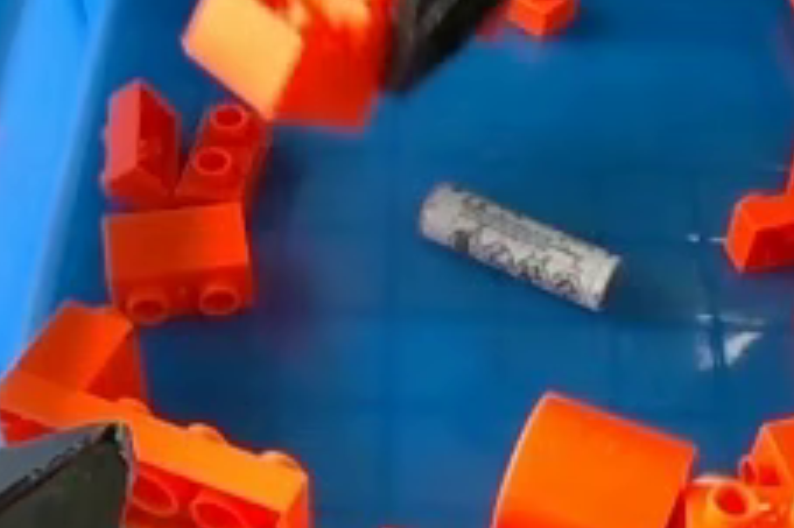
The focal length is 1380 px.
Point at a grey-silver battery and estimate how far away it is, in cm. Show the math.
Location: (512, 243)
Edge pixels: (425, 206), (609, 284)
Size in pixels = sqrt((609 - 425)**2 + (284 - 206)**2) = 200 px
Actual size ~ 4.4 cm
Depth = focal length * actual size / size in pixels = 1380 * 4.4 / 200 = 30.4 cm
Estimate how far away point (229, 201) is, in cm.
29.5
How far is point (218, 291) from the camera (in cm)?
27.9
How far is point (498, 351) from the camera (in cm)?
28.4
